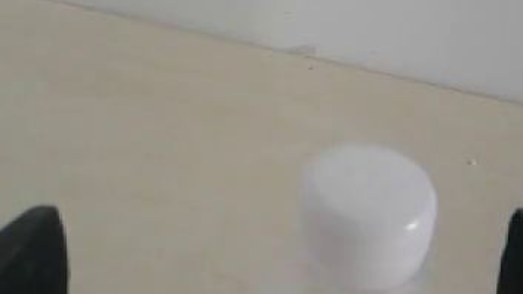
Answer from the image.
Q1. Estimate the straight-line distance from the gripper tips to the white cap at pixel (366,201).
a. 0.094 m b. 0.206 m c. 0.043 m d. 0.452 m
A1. c

